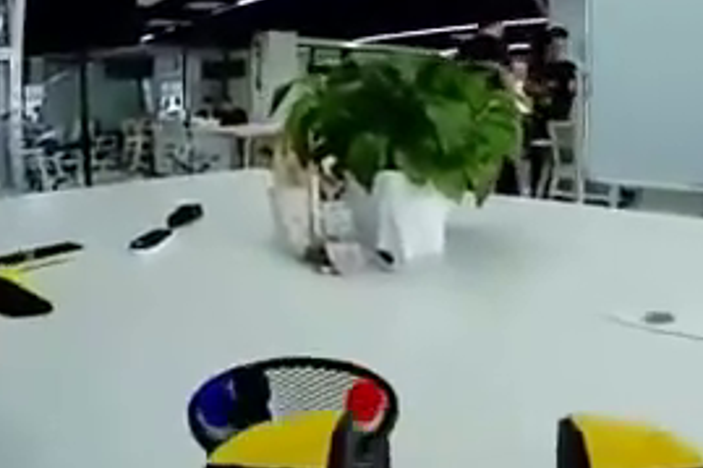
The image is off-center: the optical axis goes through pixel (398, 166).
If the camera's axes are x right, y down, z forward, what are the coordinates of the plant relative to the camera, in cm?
0.4, -6.4, 70.9
